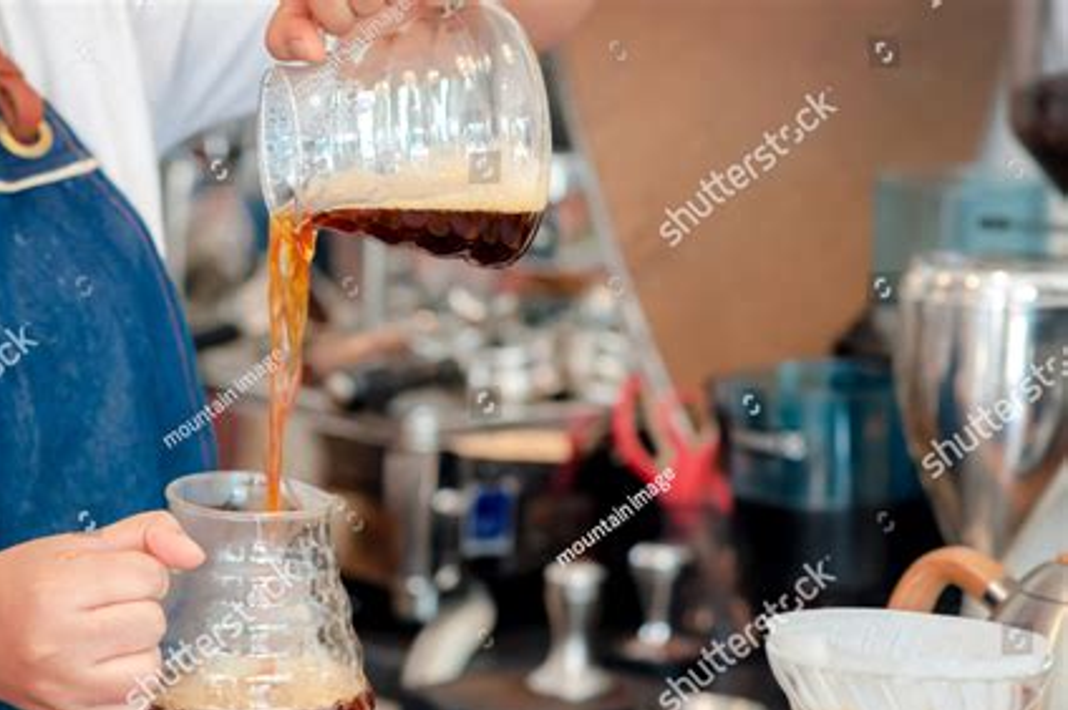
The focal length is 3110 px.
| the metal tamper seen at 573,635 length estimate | 0.1 m |
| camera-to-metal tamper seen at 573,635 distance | 2.1 m |
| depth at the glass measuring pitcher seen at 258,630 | 1.2 m |
